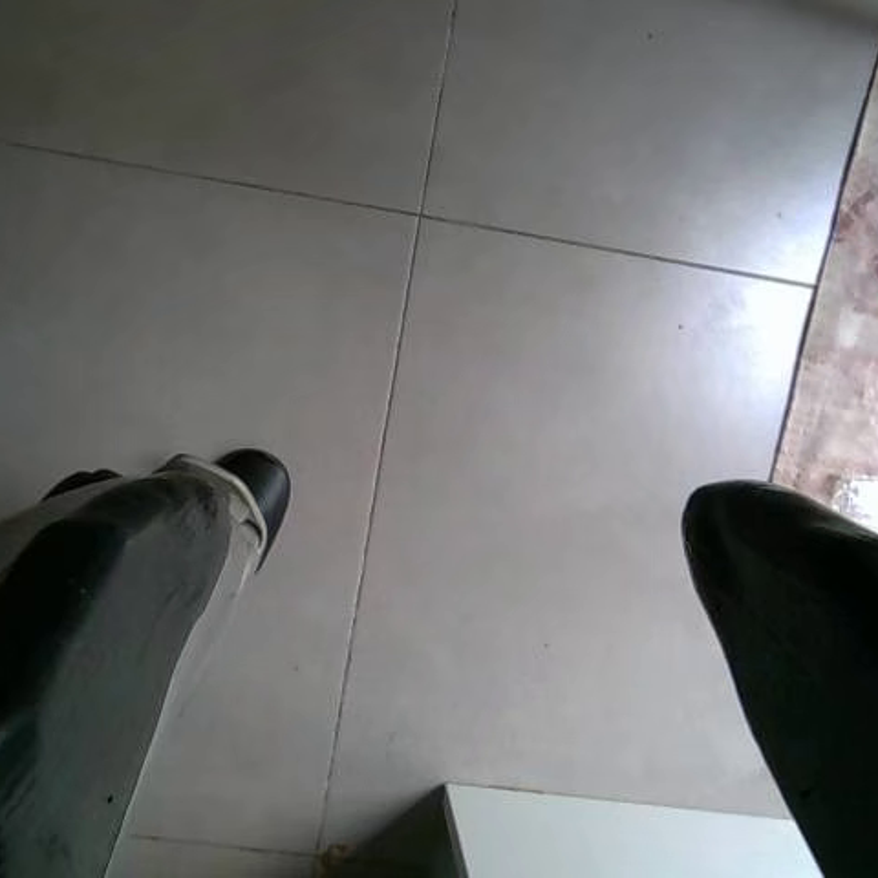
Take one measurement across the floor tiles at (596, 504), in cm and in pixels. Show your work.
Real size ~ 49.9 cm
Endpoints: (556, 789), (632, 260)
Apparent size = sqrt((632 - 556)**2 + (789 - 260)**2) = 534 px
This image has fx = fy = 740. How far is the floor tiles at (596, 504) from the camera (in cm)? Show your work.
Distance from the camera = focal length * real size / apparent size = 740 * 49.9 / 534 = 69.1 cm
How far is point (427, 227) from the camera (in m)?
0.631
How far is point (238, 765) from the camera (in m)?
0.694
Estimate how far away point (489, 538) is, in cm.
67.2
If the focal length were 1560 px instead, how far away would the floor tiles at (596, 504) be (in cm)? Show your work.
Distance from the camera = focal length * real size / apparent size = 1560 * 49.9 / 534 = 145.8 cm
